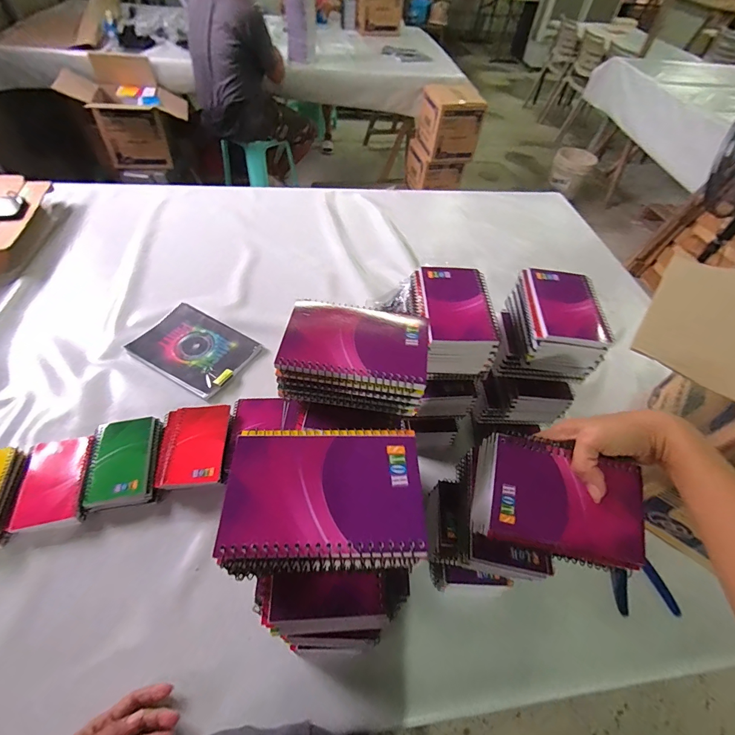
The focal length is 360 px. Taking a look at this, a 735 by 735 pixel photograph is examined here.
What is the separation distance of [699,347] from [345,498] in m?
0.47

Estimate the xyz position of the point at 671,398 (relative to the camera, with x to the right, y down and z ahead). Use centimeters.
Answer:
(51.0, 5.2, 60.3)

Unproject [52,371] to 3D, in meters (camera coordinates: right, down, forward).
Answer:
(-0.573, 0.007, 0.666)

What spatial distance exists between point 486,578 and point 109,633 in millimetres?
480

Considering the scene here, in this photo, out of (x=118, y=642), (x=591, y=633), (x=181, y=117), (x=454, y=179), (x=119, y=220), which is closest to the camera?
(x=118, y=642)

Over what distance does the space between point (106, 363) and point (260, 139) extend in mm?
1551

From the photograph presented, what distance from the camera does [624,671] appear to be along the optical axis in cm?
47.6

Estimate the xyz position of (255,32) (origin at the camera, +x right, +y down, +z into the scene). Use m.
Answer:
(-0.438, -1.320, 1.432)

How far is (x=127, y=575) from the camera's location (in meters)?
0.49

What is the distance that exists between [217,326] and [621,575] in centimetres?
81.0

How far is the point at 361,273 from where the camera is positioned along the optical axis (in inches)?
37.26

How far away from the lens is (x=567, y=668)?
1.580 ft

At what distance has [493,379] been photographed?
1.872ft

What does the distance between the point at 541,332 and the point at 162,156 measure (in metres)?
2.10

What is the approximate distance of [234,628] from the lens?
1.543 feet

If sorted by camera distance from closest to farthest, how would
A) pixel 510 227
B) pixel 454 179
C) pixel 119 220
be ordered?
pixel 119 220
pixel 510 227
pixel 454 179

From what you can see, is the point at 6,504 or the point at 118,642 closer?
the point at 118,642

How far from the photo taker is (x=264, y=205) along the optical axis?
3.438 ft

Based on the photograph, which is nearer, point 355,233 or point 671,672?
point 671,672

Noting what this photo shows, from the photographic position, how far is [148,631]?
1.509 ft

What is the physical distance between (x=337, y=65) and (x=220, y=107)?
0.71 metres

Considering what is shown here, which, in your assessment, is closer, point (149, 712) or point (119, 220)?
point (149, 712)

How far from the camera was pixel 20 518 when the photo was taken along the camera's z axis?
1.646ft
